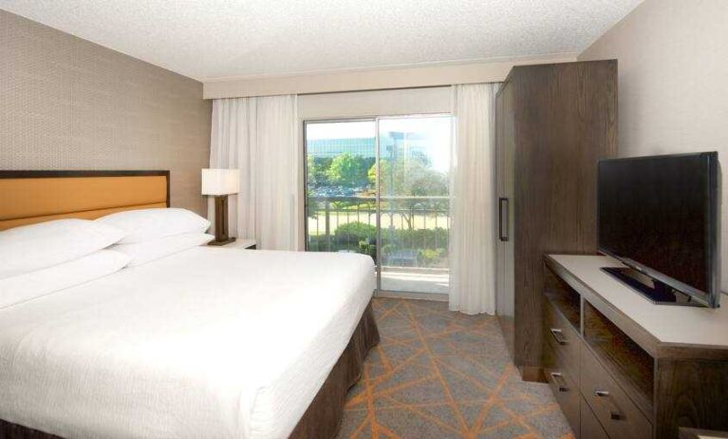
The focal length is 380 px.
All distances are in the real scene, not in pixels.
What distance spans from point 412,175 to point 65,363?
142 inches

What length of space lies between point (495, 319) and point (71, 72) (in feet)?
13.7

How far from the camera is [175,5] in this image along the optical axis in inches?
96.5

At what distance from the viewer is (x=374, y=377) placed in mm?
2613

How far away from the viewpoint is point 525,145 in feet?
8.32

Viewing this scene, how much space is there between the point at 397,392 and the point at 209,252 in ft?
6.29

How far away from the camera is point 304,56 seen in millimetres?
3527

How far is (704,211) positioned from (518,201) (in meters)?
1.23

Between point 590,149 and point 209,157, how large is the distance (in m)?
3.92

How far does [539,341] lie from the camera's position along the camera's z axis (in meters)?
2.60

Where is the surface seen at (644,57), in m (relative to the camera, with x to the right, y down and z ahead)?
(1.78, -1.02, 2.42)

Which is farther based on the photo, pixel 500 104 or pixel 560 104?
pixel 500 104

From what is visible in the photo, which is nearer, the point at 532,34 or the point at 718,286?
the point at 718,286

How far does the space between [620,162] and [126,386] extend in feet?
8.00

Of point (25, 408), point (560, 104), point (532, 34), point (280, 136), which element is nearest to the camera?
point (25, 408)

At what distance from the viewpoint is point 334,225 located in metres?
5.06

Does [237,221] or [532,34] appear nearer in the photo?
[532,34]

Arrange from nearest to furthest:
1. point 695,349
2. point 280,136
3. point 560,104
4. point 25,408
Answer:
point 695,349, point 25,408, point 560,104, point 280,136

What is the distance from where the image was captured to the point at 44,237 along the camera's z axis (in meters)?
2.13

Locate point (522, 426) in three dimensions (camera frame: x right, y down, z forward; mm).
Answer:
(869, 1132, 2094)

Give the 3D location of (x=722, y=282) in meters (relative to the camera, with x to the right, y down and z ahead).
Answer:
(1.70, 0.30, 1.81)

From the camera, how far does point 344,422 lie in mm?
2146

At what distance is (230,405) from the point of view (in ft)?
3.96
